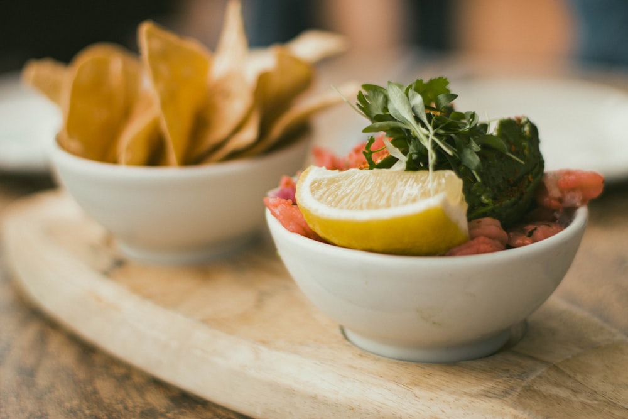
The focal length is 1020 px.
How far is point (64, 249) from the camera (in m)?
0.513
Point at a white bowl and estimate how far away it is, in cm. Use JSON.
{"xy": [427, 293], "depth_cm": 34.7}
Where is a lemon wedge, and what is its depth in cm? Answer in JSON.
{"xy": [385, 210], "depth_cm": 34.2}
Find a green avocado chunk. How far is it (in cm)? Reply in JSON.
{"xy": [506, 174], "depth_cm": 36.6}
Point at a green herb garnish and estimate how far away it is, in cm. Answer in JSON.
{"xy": [455, 145], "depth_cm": 35.7}
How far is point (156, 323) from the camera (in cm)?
43.4
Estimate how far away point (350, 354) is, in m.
0.392
